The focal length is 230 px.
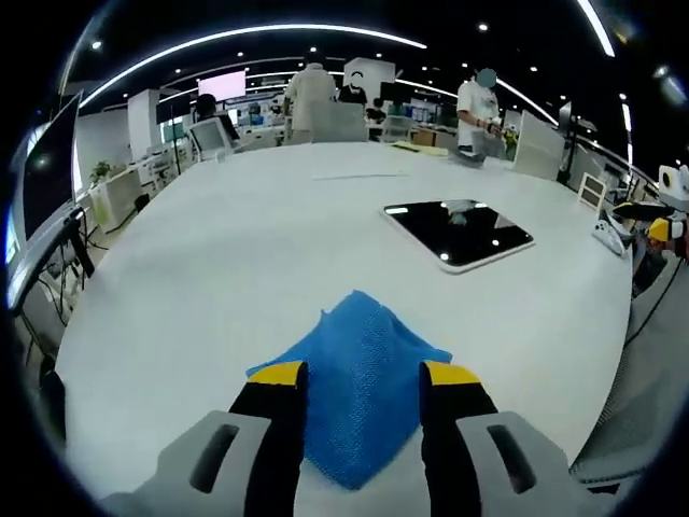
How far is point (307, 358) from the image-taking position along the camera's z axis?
0.417ft

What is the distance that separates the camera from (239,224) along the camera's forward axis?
0.954 ft

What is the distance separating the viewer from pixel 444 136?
3.738 m

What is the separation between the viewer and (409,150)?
35.45 inches

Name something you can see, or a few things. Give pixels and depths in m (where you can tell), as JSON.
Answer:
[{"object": "mirror", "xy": [458, 232]}, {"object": "white table", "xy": [215, 248], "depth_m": 0.243}, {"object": "blue cleaning cloth", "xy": [361, 372], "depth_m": 0.116}]

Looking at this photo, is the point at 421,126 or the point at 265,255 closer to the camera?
the point at 265,255

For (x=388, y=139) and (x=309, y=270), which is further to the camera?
(x=388, y=139)

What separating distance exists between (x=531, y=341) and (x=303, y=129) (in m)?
2.187

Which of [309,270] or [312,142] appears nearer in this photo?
[309,270]

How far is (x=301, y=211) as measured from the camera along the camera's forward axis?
12.83 inches

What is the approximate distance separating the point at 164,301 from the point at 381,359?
21.5 cm

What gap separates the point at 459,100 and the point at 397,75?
4854 millimetres

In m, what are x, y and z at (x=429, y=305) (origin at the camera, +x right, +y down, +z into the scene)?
(0.062, 0.035, 0.189)

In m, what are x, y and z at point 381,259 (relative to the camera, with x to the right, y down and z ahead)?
(0.026, -0.006, 0.240)

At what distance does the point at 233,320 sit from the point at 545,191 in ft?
3.749

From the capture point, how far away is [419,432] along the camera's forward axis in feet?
0.342

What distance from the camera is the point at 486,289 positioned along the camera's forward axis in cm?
20.8

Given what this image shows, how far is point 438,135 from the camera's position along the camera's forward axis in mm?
3716
